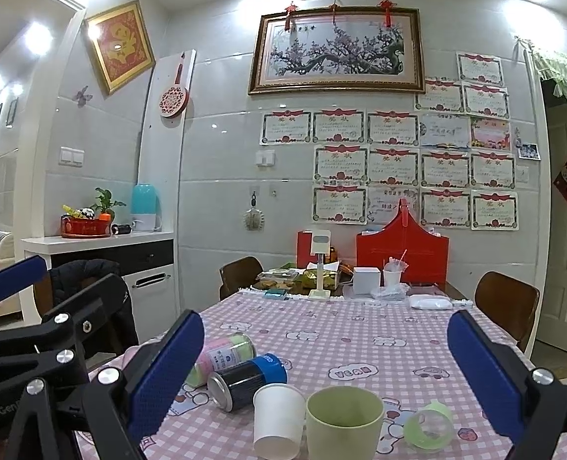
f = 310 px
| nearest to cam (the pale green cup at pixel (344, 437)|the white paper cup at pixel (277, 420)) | pale green cup |
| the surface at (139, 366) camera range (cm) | 8.0 |
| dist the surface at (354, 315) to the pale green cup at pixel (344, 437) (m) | 0.648 |
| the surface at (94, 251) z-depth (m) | 1.207 |
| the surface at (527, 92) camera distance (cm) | 119.3 |
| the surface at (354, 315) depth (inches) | 33.7 |
